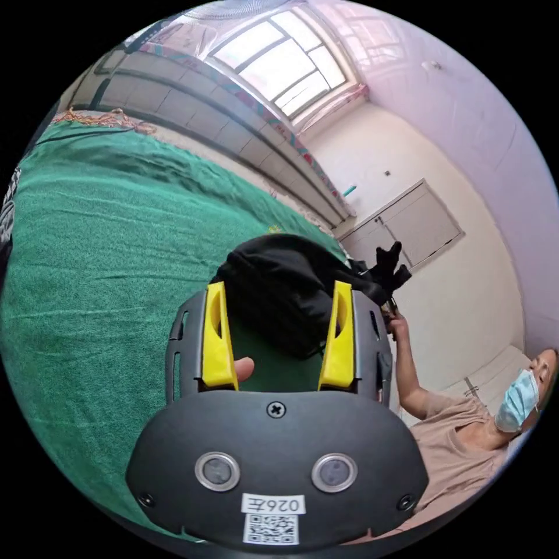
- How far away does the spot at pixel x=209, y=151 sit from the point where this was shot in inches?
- The camera is 22 inches from the spot at pixel x=209, y=151.
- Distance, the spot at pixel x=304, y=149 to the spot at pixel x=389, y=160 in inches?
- Estimated: 100 inches.
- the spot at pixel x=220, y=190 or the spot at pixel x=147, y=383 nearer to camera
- Going with the spot at pixel x=147, y=383.
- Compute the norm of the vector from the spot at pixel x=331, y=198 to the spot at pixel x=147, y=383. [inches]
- Somewhere around 109 inches.
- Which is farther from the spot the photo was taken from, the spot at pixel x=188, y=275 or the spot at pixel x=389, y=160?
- The spot at pixel x=389, y=160 lies farther out.
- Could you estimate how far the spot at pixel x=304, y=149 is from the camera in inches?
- Around 52 inches.
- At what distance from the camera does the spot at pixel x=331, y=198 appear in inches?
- I'd say 90 inches.
